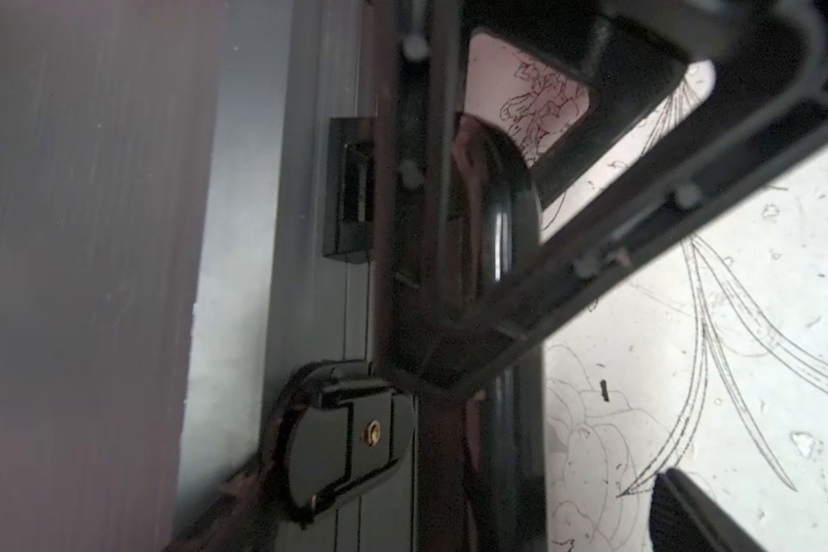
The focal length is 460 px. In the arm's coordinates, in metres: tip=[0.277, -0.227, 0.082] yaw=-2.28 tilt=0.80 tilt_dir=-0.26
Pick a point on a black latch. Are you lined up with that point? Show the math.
Black latch: at (343, 448)
Where the gripper would land if lowered straight down: (554, 434)
Error right in the image ≈ -0.029 m
Error up in the image ≈ 0.006 m (measured in the arm's xy plane; from this camera angle, the point appears below the landing spot)
Image right, in the arm's axes = (cos(yaw), sin(yaw)) = (cos(-2.28), sin(-2.28)) = (-0.651, -0.759)
Image up, in the arm's axes = (-sin(yaw), cos(yaw)) = (0.759, -0.651)
Move = error right · image right + error up · image up = -0.029 · (-0.651, -0.759) + 0.006 · (0.759, -0.651) = (0.023, 0.018) m
Target = tip + move = (0.277, -0.227) + (0.023, 0.018) = (0.300, -0.209) m
Length of the move = √(0.023² + 0.018²) = 0.029 m
Lined up (within 0.02 m)? 0.029 ≥ 0.02, so no
